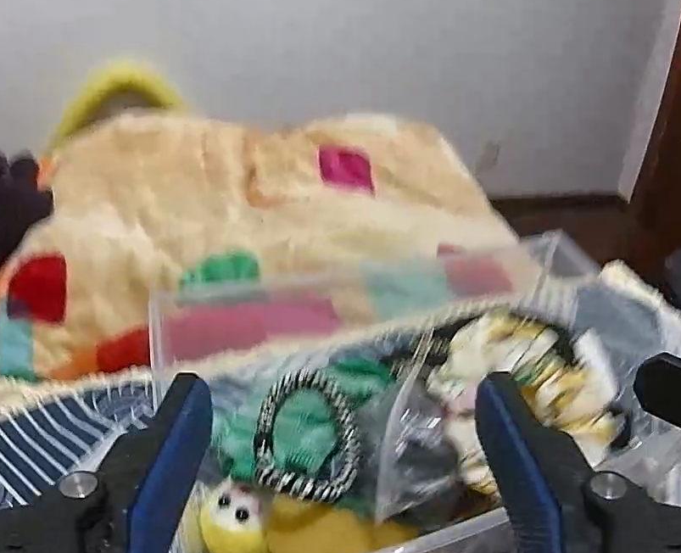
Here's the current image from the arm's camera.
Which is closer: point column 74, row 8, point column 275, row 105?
Point column 74, row 8
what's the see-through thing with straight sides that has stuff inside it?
it's a clear plastic container.
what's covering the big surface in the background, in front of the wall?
a patterned blanket
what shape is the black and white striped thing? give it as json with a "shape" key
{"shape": "ring"}
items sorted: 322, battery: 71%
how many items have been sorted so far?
322 items have been sorted so far.
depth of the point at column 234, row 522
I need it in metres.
0.20 m
